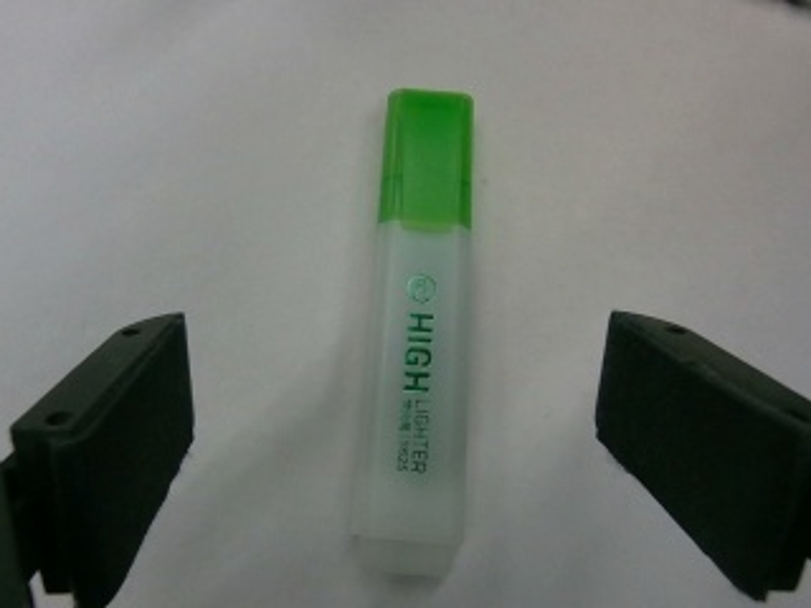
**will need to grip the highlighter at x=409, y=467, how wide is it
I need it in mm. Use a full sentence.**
A gripper closing on the highlighter at x=409, y=467 needs an opening of about 21 mm.

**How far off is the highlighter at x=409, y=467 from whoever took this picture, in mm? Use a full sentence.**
The highlighter at x=409, y=467 appears at a camera distance of 123 mm.

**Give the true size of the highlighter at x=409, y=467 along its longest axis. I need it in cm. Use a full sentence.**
The maximum extent of the highlighter at x=409, y=467 is roughly 12.4 cm.

